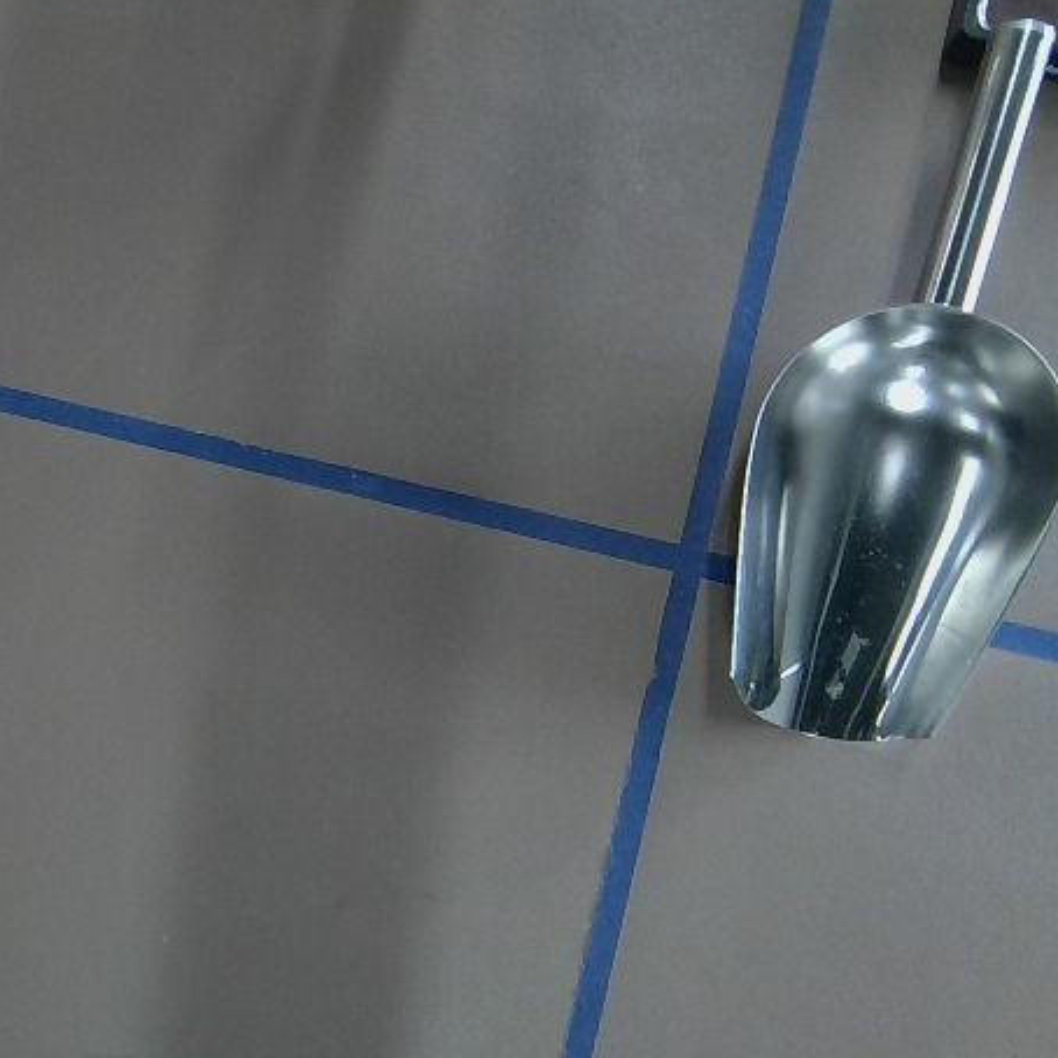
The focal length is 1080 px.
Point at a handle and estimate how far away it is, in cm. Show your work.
Pixel: (1017, 57)
Edge pixels: (943, 305), (1028, 19)
Apparent size = √((1028 − 943)² + (305 − 19)²) = 298 px
Actual size ≈ 9.9 cm
Distance from the camera = focal length × actual size ÷ apparent size = 1080 × 9.9 ÷ 298 = 35.9 cm
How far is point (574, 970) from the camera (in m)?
0.38
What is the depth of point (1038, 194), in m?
0.39
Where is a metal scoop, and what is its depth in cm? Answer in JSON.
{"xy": [910, 462], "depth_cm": 34.9}
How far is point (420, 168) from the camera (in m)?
0.41
